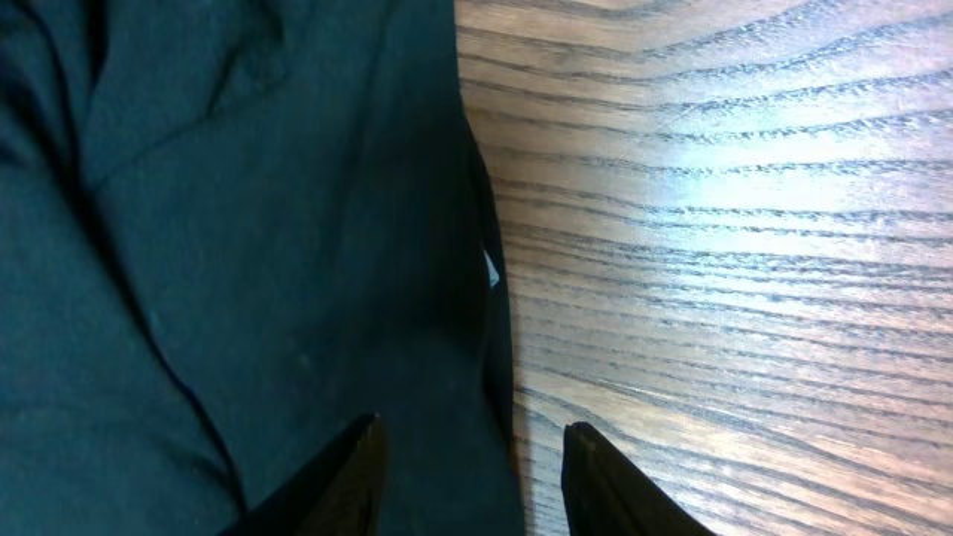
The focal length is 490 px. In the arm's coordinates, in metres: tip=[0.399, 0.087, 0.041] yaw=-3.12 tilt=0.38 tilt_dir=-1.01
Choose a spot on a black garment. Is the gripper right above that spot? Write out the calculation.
Black garment: at (249, 298)
Where the gripper would land: (506, 368)
Error right in the image ≈ -0.060 m
Error up in the image ≈ 0.023 m
Image right, in the arm's axes = (cos(yaw), sin(yaw)) = (cos(-3.12), sin(-3.12)) = (-1.000, -0.022)
Image up, in the arm's axes = (-sin(yaw), cos(yaw)) = (0.022, -1.000)
Move = error right × image right + error up × image up = -0.060 × (-1.000, -0.022) + 0.023 × (0.022, -1.000) = (0.061, -0.022) m
Goal = tip + move = (0.399, 0.087) + (0.061, -0.022) = (0.460, 0.065) m
Distance to move = √(0.061² + (-0.022)²) = 0.065 m
Lined up (within 0.02 m)? 0.065 ≥ 0.02, so no
